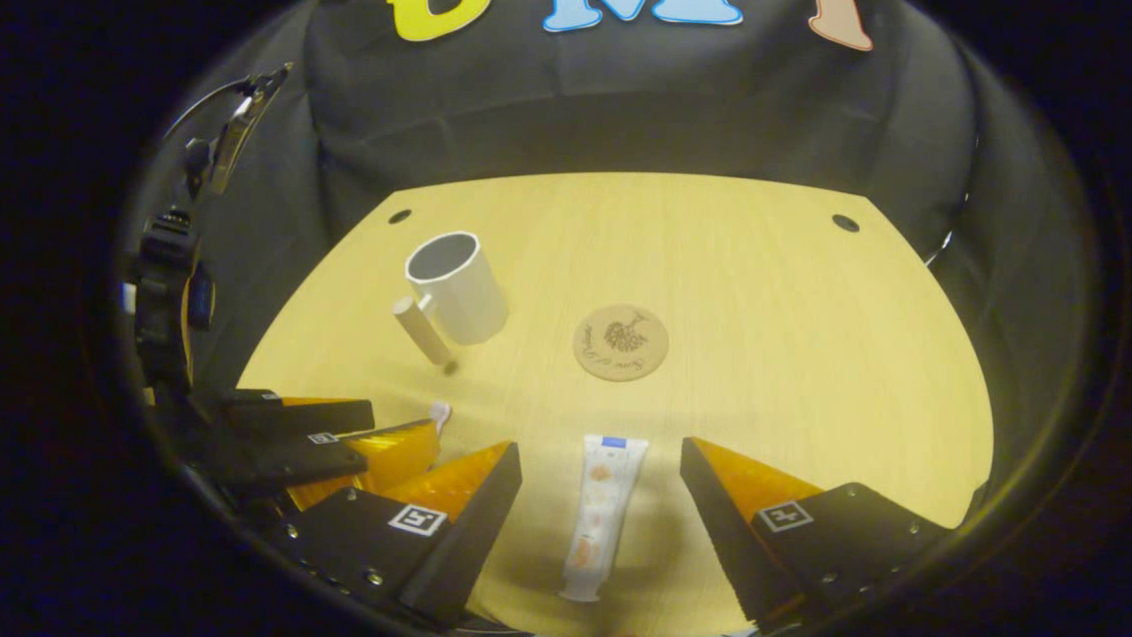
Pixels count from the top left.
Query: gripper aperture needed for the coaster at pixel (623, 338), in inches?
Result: Around 3.6 in.
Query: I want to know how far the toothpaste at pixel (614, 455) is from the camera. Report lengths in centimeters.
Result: Around 19.7 cm.
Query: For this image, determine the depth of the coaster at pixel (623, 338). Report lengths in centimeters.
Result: Around 30.4 cm.
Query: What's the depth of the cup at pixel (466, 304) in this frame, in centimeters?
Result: Around 26.8 cm.
